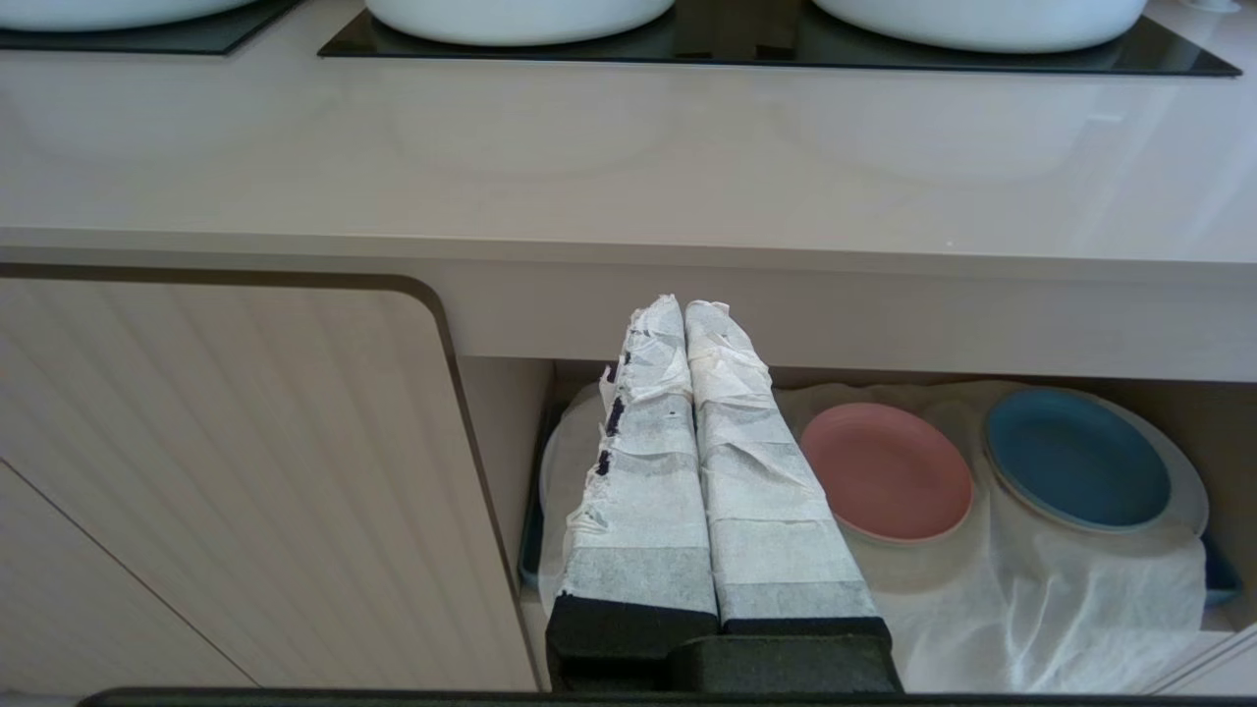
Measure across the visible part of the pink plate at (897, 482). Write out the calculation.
Physical size ≈ 18.8 cm
Edges: (857, 402), (926, 539)
Size in pixels = √((926 − 857)² + (539 − 402)²) = 153 px
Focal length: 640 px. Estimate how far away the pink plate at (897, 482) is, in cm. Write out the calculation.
Distance = focal length × physical size / size in pixels = 640 × 18.8 / 153 = 78.6 cm
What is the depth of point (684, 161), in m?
0.429
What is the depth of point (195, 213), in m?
0.376
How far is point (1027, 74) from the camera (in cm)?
54.4
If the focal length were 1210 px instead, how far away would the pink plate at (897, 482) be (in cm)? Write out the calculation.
Distance = focal length × physical size / size in pixels = 1210 × 18.8 / 153 = 148.7 cm
